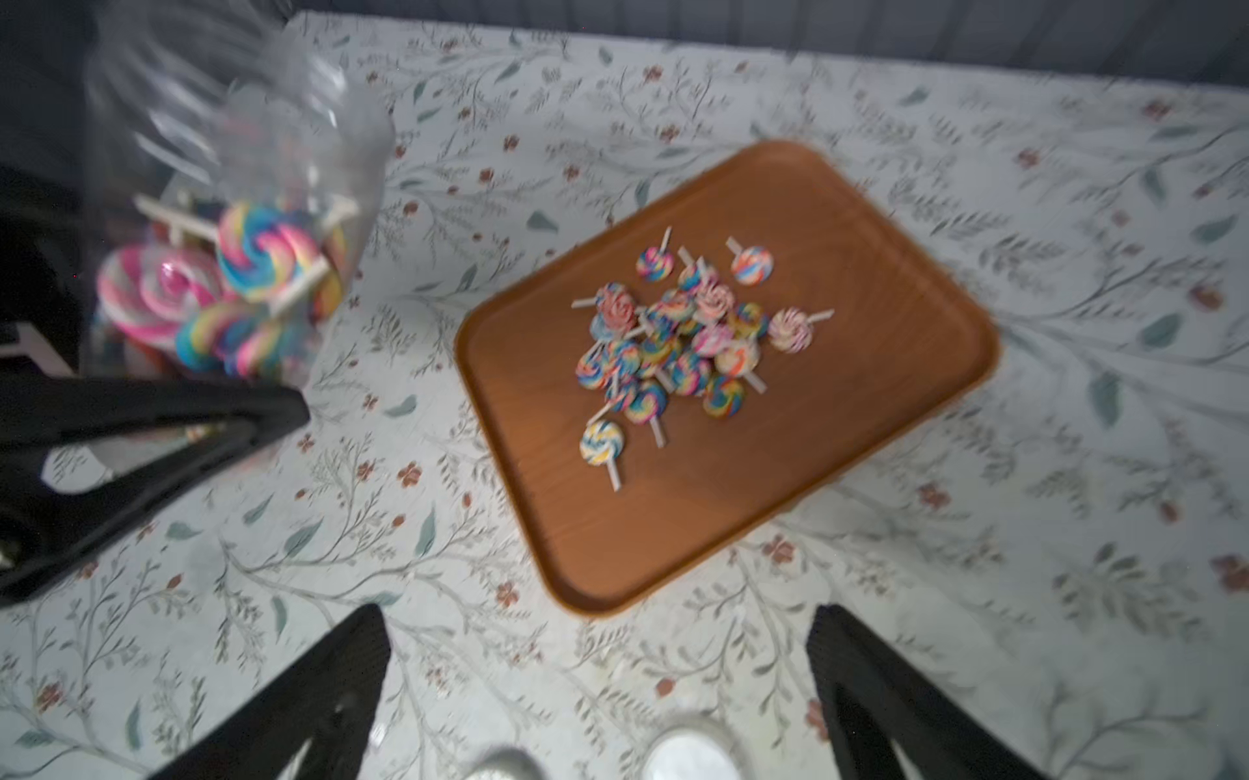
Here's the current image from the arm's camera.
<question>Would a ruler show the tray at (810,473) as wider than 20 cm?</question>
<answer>yep</answer>
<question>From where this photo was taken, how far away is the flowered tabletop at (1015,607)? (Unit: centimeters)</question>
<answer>22.0</answer>
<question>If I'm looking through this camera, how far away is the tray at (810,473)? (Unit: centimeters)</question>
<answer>25.6</answer>
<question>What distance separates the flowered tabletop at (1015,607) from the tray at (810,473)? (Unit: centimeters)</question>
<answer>10.9</answer>
